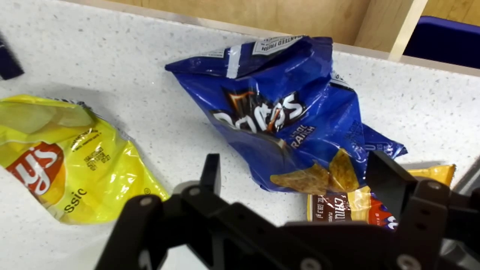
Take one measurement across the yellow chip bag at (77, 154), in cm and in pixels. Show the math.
Real size ≈ 7.6 cm
Opposite edges: (36, 198), (108, 123)
Apparent size = √((108 - 36)² + (198 - 123)²) = 104 px
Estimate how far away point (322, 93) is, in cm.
18.3
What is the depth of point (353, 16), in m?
0.34
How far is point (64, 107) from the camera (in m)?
0.18
